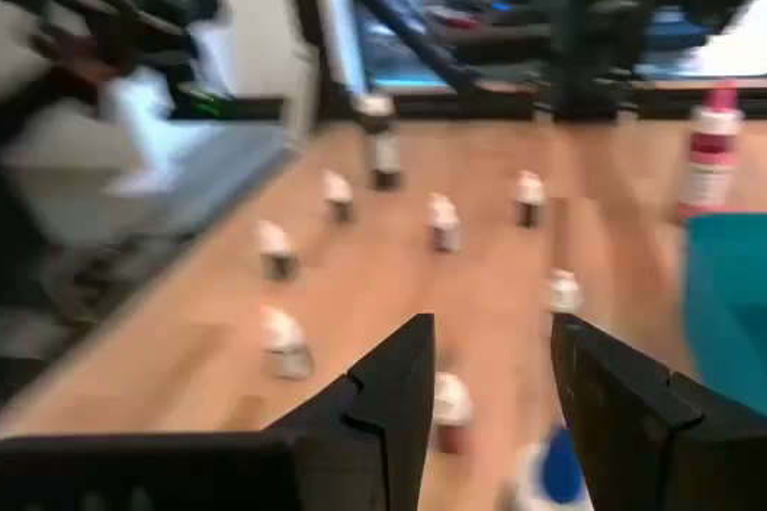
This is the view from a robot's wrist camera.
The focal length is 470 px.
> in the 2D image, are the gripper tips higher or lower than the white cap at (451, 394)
Higher
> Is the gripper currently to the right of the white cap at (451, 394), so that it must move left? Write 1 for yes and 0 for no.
1
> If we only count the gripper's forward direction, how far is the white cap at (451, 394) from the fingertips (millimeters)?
Approximately 97 millimeters
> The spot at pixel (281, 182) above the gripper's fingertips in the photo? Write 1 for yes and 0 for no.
1
